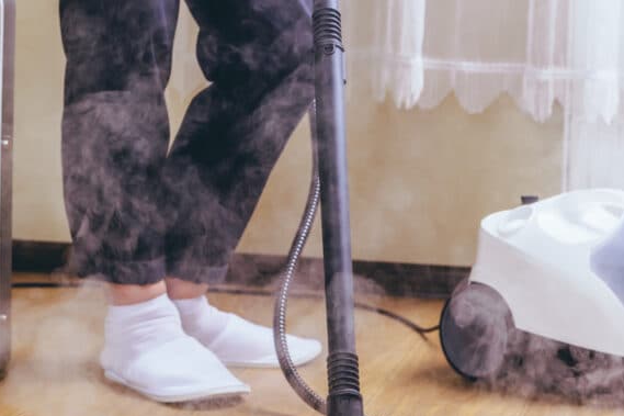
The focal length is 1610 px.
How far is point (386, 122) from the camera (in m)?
2.515
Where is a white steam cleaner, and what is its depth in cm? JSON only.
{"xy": [587, 301], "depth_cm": 187.4}
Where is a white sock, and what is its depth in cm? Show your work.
Position in the image: (238, 336)
Edges: (174, 304), (309, 360)
Span in the image = sqrt((309 - 174)**2 + (360 - 304)**2) = 146 px
Actual span ~ 18.2 cm
Distance from the camera = focal length * actual span / span in the image = 1610 * 18.2 / 146 = 200.7 cm
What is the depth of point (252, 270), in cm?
261.5
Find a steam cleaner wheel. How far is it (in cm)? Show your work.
Position in the image: (475, 330)
Edges: (472, 282), (478, 378)
Span in the image = sqrt((478 - 472)**2 + (378 - 282)**2) = 96 px
Actual span ~ 11.6 cm
Distance from the camera = focal length * actual span / span in the image = 1610 * 11.6 / 96 = 194.5 cm
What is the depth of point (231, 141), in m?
1.984
